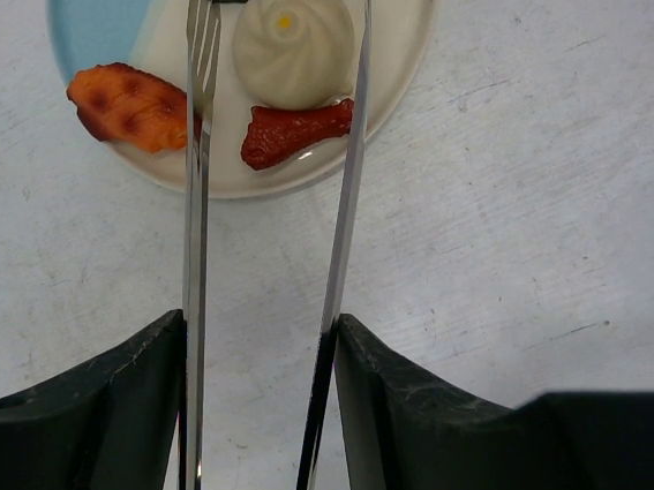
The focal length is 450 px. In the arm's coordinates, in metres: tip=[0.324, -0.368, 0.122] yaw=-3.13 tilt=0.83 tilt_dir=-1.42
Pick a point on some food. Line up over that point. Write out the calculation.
Food: pixel (293, 36)
Spot straight below the gripper: (296, 289)
Offset right in the picture ~ 0.004 m
Offset up in the picture ~ 0.117 m
Picture right, in the arm's axes = (cos(yaw), sin(yaw)) = (cos(-3.13), sin(-3.13)) = (-1.000, -0.012)
Picture up, in the arm's axes = (-sin(yaw), cos(yaw)) = (0.012, -1.000)
Move = offset right * picture right + offset up * picture up = 0.004 * (-1.000, -0.012) + 0.117 * (0.012, -1.000) = (-0.003, -0.117) m
Target = tip + move = (0.324, -0.368) + (-0.003, -0.117) = (0.321, -0.485) m
Distance to move = sqrt((-0.003)**2 + (-0.117)**2) = 0.117 m
Lined up before the move (within 0.02 m)? 0.117 >= 0.02, so no
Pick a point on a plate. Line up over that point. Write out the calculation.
Plate: pixel (135, 28)
Spot straight below the gripper: (296, 289)
Offset right in the picture ~ -0.088 m
Offset up in the picture ~ 0.145 m
Picture right, in the arm's axes = (cos(yaw), sin(yaw)) = (cos(-3.13), sin(-3.13)) = (-1.000, -0.012)
Picture up, in the arm's axes = (-sin(yaw), cos(yaw)) = (0.012, -1.000)
Move = offset right * picture right + offset up * picture up = -0.088 * (-1.000, -0.012) + 0.145 * (0.012, -1.000) = (0.090, -0.144) m
Target = tip + move = (0.324, -0.368) + (0.090, -0.144) = (0.414, -0.512) m
Distance to move = sqrt(0.090**2 + (-0.144)**2) = 0.170 m
Lined up before the move (within 0.02 m)? 0.170 >= 0.02, so no
